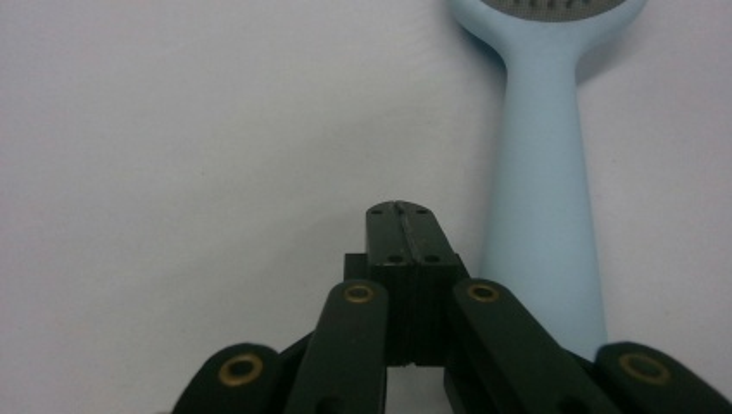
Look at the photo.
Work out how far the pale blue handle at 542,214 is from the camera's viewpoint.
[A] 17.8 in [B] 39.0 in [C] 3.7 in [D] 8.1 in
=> C
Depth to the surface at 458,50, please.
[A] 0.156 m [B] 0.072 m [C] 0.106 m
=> A
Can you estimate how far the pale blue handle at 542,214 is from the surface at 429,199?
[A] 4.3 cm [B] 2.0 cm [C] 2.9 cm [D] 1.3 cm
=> A
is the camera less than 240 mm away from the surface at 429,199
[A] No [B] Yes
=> B
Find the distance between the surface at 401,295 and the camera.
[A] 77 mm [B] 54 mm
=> A
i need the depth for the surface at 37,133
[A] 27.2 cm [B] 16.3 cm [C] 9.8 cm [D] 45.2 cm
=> B
